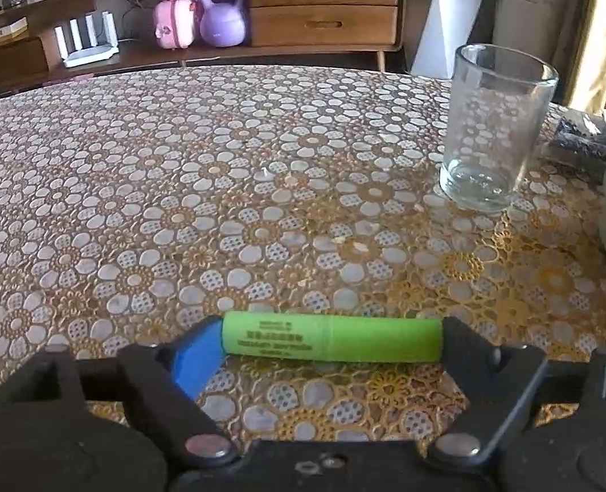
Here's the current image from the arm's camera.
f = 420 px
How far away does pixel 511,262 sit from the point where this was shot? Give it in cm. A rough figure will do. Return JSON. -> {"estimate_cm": 19}
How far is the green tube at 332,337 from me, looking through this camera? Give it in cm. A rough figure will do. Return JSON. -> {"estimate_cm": 15}
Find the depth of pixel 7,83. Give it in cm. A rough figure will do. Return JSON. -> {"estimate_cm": 140}
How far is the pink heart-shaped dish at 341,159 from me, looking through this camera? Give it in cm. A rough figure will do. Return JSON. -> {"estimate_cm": null}
